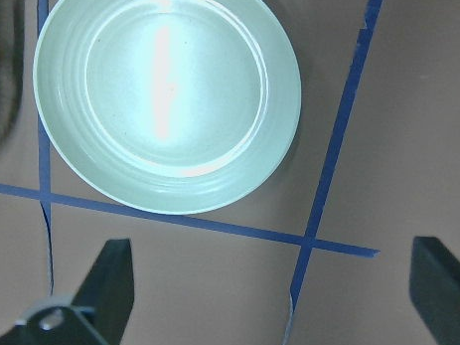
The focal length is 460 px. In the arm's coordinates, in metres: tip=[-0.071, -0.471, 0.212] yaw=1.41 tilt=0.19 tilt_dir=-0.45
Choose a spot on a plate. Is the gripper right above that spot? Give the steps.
Plate: at (166, 77)
Going straight down, the gripper lands at: (272, 86)
Offset right in the picture ≈ -0.082 m
Offset up in the picture ≈ 0.005 m
Picture right, in the arm's axes = (cos(yaw), sin(yaw)) = (cos(1.41), sin(1.41)) = (0.160, 0.987)
Picture up, in the arm's axes = (-sin(yaw), cos(yaw)) = (-0.987, 0.160)
Move = offset right · picture right + offset up · picture up = -0.082 · (0.160, 0.987) + 0.005 · (-0.987, 0.160) = (-0.018, -0.080) m
New position = tip + move = (-0.071, -0.471) + (-0.018, -0.080) = (-0.089, -0.551) m
Length of the move = √((-0.018)² + (-0.080)²) = 0.082 m
Lined up (within 0.02 m)? 0.082 ≥ 0.02, so no
